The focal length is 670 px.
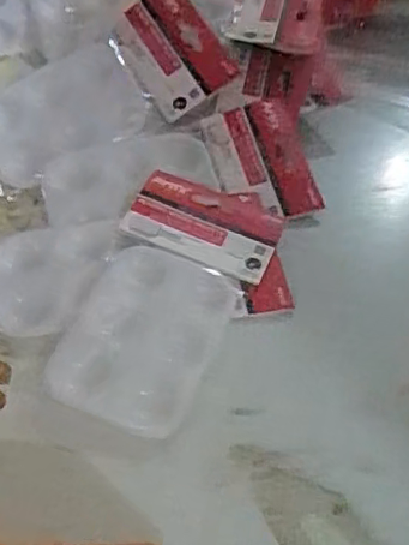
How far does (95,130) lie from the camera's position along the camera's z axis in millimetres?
510

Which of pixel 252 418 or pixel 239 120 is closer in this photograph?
pixel 252 418

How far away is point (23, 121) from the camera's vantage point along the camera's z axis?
529mm

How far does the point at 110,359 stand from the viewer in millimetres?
388

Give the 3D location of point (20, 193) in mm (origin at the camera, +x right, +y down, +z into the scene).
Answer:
(-136, -56, 498)

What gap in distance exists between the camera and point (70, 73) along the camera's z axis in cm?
54.2

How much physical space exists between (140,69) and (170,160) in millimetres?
92

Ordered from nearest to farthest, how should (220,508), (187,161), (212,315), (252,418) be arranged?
(220,508) → (252,418) → (212,315) → (187,161)

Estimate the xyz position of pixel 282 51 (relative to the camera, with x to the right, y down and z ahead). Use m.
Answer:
(0.057, -0.163, 0.541)

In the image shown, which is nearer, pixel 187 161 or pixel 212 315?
pixel 212 315

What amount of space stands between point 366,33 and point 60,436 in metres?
0.526

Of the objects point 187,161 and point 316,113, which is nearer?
point 187,161

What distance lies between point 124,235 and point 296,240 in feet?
0.422

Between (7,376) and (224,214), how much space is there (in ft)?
0.597

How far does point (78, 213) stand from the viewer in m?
0.466

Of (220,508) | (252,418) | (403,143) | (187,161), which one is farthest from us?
(403,143)

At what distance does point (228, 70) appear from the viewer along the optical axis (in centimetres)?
52.6

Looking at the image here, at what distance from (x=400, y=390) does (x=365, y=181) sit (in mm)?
188

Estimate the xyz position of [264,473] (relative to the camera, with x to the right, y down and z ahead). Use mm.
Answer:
(33, 110, 356)

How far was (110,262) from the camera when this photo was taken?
43.3cm

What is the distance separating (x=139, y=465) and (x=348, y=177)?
0.941 feet

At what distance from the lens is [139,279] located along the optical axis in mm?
425

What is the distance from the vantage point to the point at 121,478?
13.70 inches
